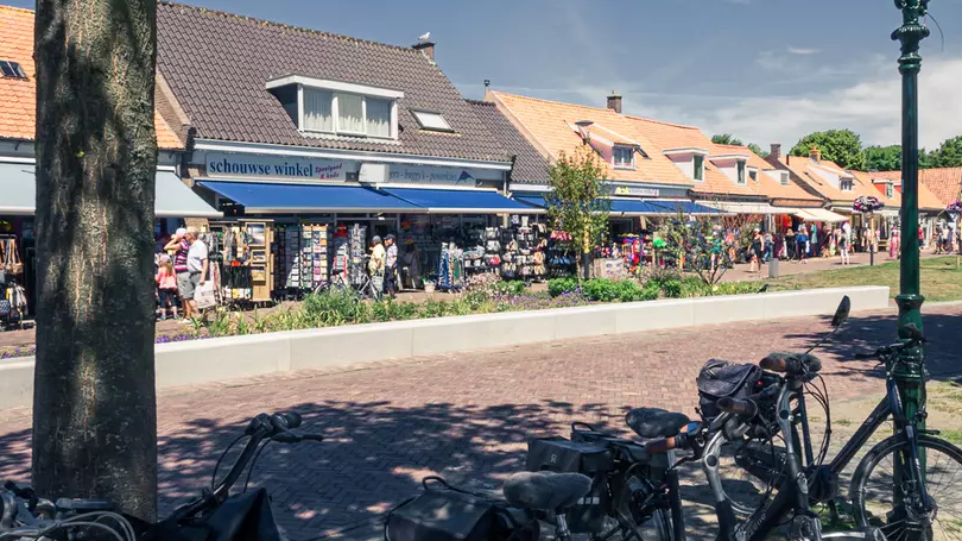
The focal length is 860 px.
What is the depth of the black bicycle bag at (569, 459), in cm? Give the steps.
Edge pixels: (526, 452), (613, 460)
Real size ≈ 31.7 cm
Apparent size = √((613 − 526)² + (460 − 452)²) = 87 px
Depth = focal length × real size ÷ apparent size = 860 × 31.7 ÷ 87 = 313.4 cm
